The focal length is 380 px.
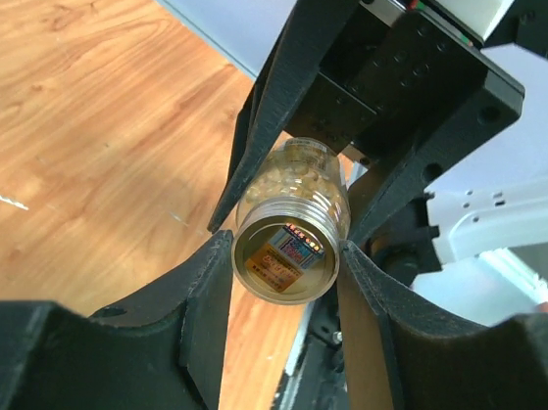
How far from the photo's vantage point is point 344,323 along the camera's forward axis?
126 millimetres

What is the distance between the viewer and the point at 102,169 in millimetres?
391

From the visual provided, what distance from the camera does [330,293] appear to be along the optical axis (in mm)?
461

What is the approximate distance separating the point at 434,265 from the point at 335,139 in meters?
0.241

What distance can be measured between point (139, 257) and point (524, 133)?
2.010 ft

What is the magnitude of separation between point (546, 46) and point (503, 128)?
93 mm

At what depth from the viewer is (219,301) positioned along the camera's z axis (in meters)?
0.115

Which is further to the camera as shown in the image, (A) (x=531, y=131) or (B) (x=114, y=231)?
(A) (x=531, y=131)

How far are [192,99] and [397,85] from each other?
0.388m

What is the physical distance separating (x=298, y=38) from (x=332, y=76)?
3.7cm

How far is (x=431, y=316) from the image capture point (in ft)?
0.243

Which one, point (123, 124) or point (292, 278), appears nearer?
point (292, 278)

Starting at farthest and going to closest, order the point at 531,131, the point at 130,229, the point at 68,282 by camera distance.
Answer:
the point at 531,131
the point at 130,229
the point at 68,282

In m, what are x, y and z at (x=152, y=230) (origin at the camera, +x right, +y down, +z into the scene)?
(-0.122, 0.025, 0.389)

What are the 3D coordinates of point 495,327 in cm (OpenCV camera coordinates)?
(2.4, 1.3, 4.0)

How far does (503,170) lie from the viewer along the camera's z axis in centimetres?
66.1

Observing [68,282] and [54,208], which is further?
[54,208]

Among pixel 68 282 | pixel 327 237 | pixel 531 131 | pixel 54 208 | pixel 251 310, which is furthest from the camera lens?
pixel 531 131

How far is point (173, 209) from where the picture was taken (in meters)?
0.413

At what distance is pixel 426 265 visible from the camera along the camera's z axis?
0.389 metres

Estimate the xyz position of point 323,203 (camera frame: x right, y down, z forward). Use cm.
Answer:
(1.9, -0.1, 14.9)

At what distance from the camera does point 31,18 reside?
43.6cm

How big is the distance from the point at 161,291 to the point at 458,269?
668 mm
